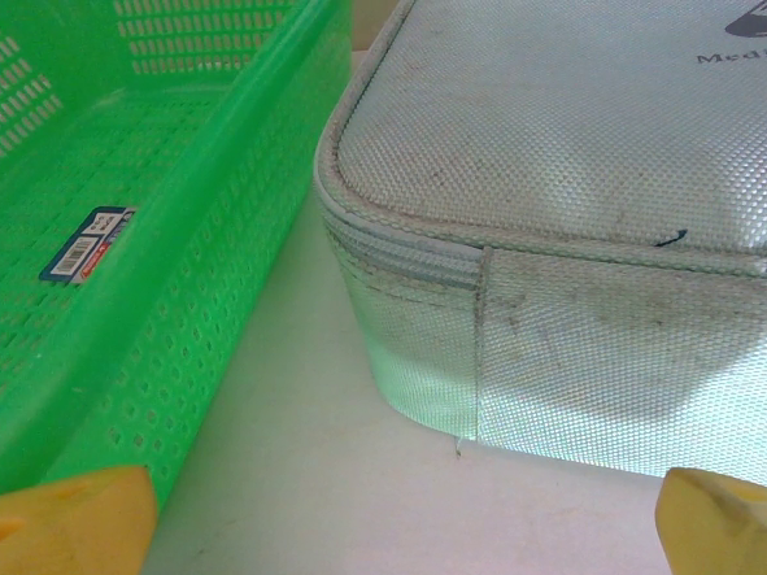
If I pad the canvas so the green basket at pixel 148,104 ends up centred, which side needs the extra padding, right or left?
left

To get the green basket at pixel 148,104 out of the picture by the longest sideways route, do I slide it left or right?
right

